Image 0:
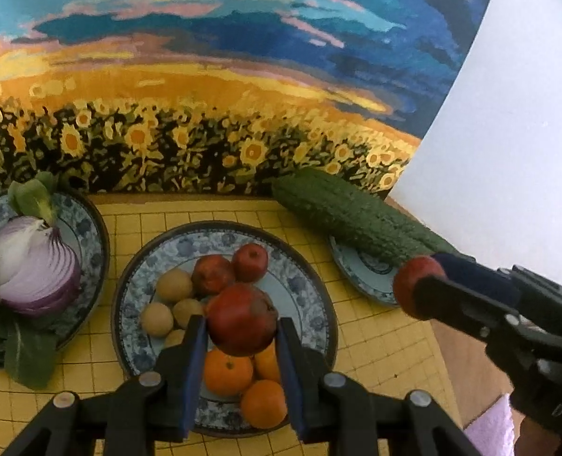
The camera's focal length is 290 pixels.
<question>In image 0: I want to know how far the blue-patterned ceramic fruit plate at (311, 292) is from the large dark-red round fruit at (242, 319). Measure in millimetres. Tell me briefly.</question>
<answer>approx 150 millimetres</answer>
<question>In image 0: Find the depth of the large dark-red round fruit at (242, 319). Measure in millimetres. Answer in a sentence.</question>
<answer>It's about 106 millimetres away.</answer>
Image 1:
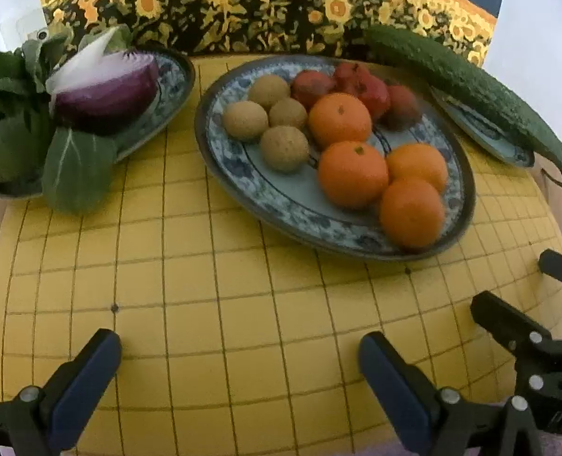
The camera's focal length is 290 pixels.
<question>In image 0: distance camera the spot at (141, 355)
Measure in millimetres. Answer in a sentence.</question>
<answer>That's 163 millimetres.</answer>
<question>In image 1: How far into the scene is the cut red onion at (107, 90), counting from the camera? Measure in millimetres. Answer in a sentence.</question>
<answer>That's 112 millimetres.</answer>
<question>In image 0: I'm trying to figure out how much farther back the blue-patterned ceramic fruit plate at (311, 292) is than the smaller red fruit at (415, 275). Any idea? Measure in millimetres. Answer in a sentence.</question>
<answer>The blue-patterned ceramic fruit plate at (311, 292) sits 123 millimetres further back.</answer>
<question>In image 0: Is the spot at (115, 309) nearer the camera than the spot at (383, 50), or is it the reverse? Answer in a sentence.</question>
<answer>The spot at (115, 309) is closer.</answer>
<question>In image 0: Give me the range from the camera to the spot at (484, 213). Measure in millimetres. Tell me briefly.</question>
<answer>About 368 millimetres.</answer>
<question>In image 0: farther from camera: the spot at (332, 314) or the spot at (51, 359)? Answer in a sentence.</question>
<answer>The spot at (332, 314) lies farther out.</answer>
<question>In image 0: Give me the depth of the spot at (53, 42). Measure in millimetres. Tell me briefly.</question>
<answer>Somewhere near 129 millimetres.</answer>
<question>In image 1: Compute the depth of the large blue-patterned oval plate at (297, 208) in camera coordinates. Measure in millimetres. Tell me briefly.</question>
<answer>Close to 137 millimetres.</answer>
